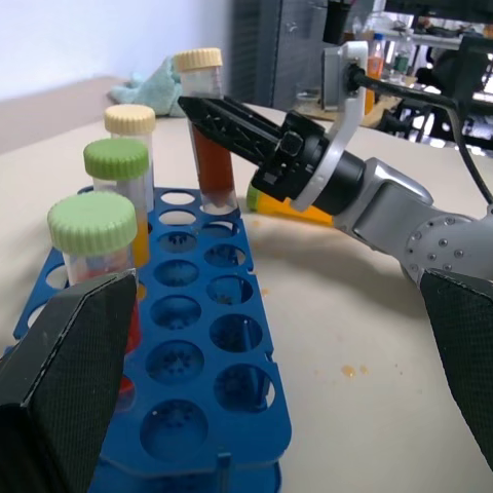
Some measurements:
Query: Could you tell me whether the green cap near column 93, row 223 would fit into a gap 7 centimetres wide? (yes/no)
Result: yes
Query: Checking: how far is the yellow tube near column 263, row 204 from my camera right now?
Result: 40.0 centimetres
